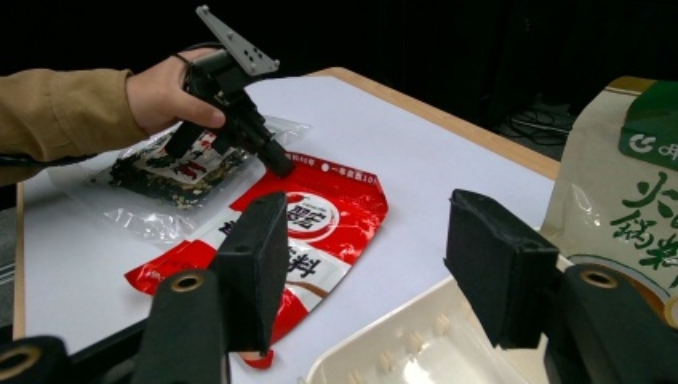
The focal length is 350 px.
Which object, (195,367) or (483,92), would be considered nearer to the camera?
(195,367)

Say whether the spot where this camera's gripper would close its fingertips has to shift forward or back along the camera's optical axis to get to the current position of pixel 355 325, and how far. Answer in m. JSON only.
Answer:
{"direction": "forward", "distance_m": 0.154}

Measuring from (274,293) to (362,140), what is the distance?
0.416 metres

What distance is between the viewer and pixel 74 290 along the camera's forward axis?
0.304m

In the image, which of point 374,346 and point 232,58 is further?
point 232,58

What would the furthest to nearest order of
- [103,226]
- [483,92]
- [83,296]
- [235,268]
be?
[483,92] → [103,226] → [83,296] → [235,268]

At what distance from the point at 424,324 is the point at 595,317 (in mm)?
199

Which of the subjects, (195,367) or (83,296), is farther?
(83,296)

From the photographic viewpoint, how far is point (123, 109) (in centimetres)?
34.2

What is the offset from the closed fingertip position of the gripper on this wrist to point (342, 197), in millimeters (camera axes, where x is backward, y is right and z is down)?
(-268, -4, 0)

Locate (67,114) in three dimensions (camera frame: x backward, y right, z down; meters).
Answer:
(-0.330, -0.259, -0.074)

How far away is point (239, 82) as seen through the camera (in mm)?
352

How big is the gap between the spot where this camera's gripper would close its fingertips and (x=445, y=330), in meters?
0.181

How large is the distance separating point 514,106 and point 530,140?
232 millimetres

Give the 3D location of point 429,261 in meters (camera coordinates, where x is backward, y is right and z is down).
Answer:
(-0.313, 0.082, 0.063)

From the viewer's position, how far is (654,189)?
0.659 feet

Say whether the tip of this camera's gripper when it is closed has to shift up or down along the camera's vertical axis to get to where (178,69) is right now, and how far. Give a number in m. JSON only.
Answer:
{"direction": "up", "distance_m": 0.128}

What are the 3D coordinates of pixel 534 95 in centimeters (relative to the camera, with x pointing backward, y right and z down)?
(-197.8, 112.2, -55.4)

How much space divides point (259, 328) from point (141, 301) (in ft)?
0.898

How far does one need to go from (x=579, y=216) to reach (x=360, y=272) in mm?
171

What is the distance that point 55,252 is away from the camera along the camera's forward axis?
340mm

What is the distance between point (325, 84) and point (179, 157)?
32.7cm

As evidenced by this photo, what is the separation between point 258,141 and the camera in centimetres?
37.3

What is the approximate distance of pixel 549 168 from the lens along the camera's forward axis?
0.438 m

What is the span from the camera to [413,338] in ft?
0.780

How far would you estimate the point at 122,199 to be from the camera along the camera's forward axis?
0.382 m

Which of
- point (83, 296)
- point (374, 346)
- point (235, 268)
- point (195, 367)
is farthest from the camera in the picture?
point (83, 296)
